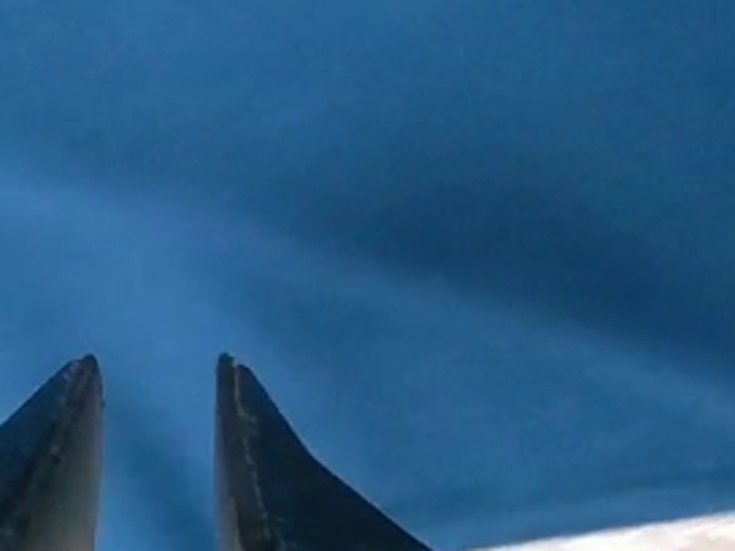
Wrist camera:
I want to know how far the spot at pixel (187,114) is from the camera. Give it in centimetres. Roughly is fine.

about 18 centimetres

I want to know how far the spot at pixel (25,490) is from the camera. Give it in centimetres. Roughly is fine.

about 10 centimetres

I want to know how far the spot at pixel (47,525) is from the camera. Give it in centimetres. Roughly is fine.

about 11 centimetres

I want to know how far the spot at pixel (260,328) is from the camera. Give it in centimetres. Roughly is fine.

about 21 centimetres

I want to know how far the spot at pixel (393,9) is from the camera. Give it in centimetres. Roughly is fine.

about 17 centimetres

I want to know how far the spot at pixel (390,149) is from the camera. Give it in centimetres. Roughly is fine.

about 18 centimetres

